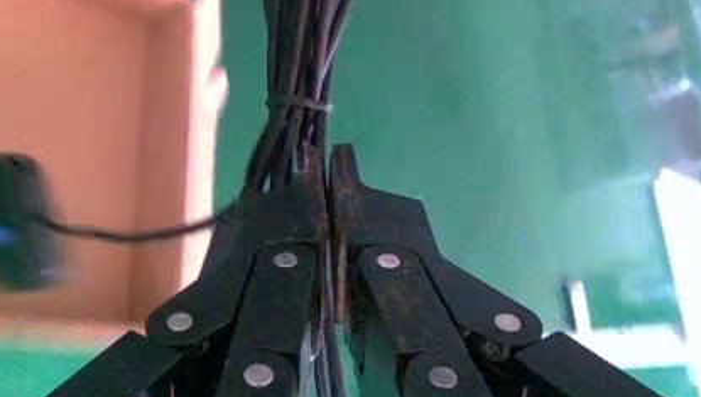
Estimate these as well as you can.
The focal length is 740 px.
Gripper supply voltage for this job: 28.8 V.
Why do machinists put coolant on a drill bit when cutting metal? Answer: Coolant carries away heat and reduces friction, so the bit stays sharp longer and cuts more cleanly.
At what distance from the camera does the spot at (95, 212) appear? Report lengths in inches. A rough figure will do. Answer: 17
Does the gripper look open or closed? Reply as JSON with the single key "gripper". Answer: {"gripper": "closed"}
Estimate the distance between the camera and the box located at (44, 59). Report lengths in inches. A rough figure will do. Answer: 17
Find the real distance, not the image one, between the box located at (44, 59) and the spot at (61, 316). Report lengths in inches. A rough figure will do. Answer: 6
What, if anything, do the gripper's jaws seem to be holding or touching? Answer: The jaws are at a bundle of dark cables and appear to be touching or holding part of it.
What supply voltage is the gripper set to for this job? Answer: 28.8 V
What's the camera depth reading for the spot at (61, 316)? Report lengths in inches. A rough figure will do. Answer: 16
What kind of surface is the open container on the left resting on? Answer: The open container on the left is resting on a green surface.
